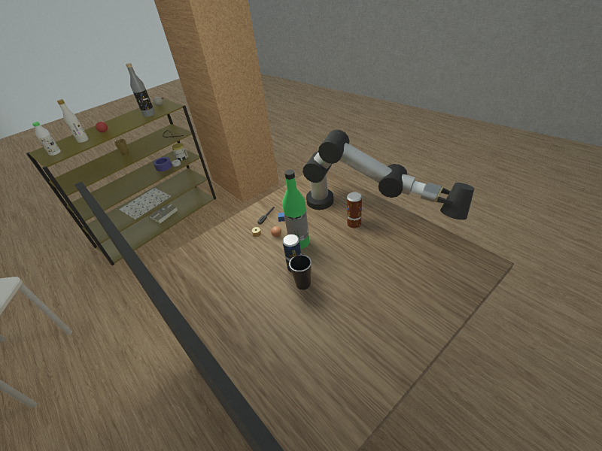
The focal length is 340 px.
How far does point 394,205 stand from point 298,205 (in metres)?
0.454

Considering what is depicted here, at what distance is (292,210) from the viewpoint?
42.64 inches

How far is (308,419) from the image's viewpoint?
0.790 metres

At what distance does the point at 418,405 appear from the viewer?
143.2 centimetres

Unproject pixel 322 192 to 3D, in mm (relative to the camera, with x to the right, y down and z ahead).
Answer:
(84, -131, 1322)

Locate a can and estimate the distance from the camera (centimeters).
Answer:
(290, 248), 104.0 centimeters

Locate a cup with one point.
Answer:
(459, 201)

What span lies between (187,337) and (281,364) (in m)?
0.414

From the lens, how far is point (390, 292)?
40.63 inches

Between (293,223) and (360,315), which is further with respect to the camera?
(293,223)

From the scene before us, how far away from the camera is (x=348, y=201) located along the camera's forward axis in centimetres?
118.2

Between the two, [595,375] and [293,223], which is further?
[595,375]

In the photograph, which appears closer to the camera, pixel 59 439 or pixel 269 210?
pixel 269 210

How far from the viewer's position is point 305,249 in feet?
3.931

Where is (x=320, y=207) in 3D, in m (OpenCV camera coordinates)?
(0.079, -0.070, 1.343)

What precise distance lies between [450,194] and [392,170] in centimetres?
20.8

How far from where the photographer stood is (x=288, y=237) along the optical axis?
1.061 m

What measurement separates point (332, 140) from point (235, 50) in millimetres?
1253

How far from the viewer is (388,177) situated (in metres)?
1.163

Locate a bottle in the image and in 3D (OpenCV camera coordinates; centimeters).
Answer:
[295,210], at (-1.8, -4.7, 108.5)
